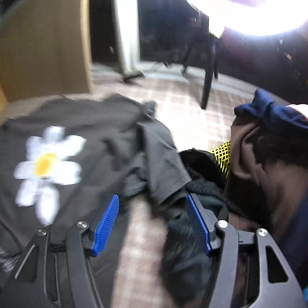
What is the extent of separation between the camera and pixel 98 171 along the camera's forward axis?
0.27 meters

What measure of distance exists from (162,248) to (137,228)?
0.175 feet

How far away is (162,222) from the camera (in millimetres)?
223

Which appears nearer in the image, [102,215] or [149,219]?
[102,215]

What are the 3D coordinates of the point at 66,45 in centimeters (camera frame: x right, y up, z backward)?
(-25.2, 32.1, -28.0)

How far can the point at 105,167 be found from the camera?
0.27 metres

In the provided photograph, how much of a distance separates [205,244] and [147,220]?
0.18 m

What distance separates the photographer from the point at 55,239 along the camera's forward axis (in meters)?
0.06

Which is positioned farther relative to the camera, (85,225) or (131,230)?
(131,230)

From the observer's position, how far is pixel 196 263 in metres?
0.14

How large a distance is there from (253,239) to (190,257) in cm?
12.8

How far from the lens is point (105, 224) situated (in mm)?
80

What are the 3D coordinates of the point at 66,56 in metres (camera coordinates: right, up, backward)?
(-0.260, 0.298, -0.306)

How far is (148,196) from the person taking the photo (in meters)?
0.25

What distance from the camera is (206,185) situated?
0.22 metres

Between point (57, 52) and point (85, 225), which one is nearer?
point (85, 225)

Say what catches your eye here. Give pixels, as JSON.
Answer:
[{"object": "dark grey T-shirt", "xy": [94, 132]}, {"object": "dark chair leg", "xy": [207, 82]}]

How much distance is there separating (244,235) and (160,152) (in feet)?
0.66
